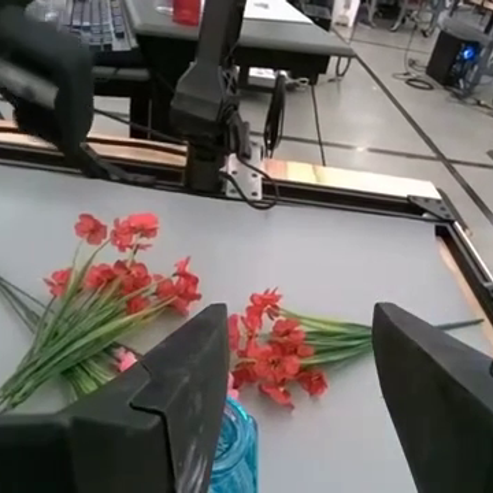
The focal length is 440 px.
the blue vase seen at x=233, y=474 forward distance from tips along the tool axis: 8.0 centimeters
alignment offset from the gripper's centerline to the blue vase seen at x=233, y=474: left by 2.4 centimeters, then down by 13.8 centimeters
